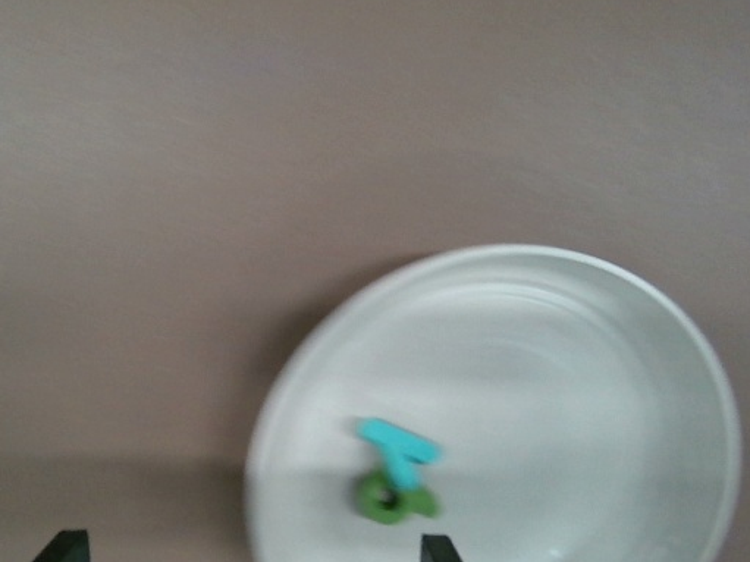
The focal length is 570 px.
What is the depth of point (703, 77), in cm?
22.3
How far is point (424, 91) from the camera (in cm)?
21.9
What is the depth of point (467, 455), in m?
0.246
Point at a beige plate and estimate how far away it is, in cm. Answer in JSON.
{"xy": [589, 427], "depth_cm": 24.5}
